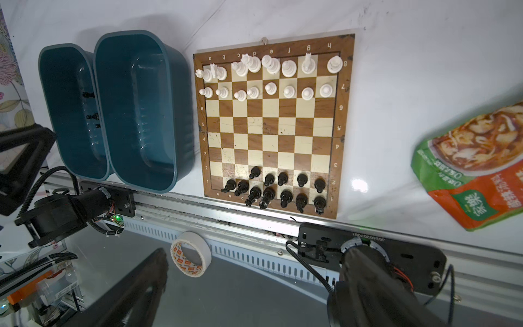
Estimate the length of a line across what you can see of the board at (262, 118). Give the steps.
Physical size ≈ 23.7 cm
Endpoints: (197, 113), (345, 126)
Apparent size = √((345 − 197)² + (126 − 113)²) = 149 px
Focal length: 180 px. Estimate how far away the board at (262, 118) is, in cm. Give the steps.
Distance from the camera = focal length × physical size ÷ apparent size = 180 × 23.7 ÷ 149 = 28.6 cm
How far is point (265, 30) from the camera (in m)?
0.269
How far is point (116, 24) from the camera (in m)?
0.358
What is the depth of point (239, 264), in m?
0.392
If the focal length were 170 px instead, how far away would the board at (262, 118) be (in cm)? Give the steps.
Distance from the camera = focal length × physical size ÷ apparent size = 170 × 23.7 ÷ 149 = 27.0 cm
